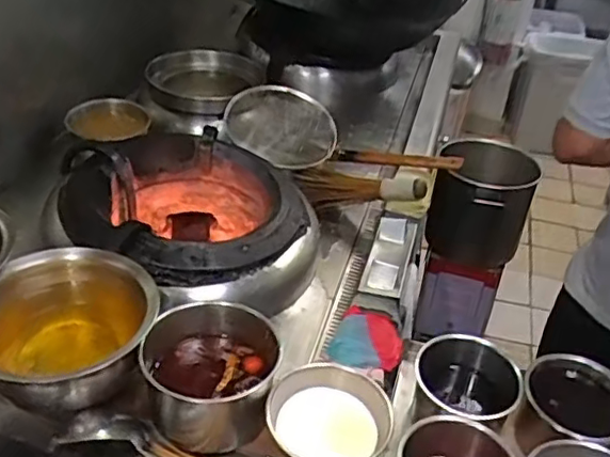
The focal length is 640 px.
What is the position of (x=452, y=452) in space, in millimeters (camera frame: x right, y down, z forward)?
(205, 310, 886)

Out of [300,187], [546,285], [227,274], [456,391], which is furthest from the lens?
[546,285]

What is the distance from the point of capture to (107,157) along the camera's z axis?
124.8 centimetres

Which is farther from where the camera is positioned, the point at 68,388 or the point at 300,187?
the point at 300,187

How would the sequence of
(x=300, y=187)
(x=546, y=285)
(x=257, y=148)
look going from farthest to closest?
(x=546, y=285), (x=257, y=148), (x=300, y=187)

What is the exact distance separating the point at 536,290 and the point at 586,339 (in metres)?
1.134

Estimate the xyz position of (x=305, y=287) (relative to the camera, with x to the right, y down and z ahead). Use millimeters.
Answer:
(1, 117, 1264)

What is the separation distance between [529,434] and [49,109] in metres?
1.320

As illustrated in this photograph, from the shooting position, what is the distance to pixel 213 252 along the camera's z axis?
112.5cm

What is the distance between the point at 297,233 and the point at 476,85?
1.722 meters

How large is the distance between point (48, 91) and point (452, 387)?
1209 mm

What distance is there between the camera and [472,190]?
5.621 ft

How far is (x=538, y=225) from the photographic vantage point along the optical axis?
2.498 metres

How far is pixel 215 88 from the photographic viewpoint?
1822 mm

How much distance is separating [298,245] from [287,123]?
1.573 feet

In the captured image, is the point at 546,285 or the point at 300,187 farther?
the point at 546,285

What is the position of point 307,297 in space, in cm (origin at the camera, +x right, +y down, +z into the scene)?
(0.5, 13.5, 125.3)

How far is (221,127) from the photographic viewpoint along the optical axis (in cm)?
154.7

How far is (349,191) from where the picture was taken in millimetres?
1420

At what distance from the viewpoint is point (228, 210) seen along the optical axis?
1453 millimetres

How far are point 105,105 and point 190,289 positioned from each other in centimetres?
63.5

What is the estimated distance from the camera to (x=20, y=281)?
901 mm
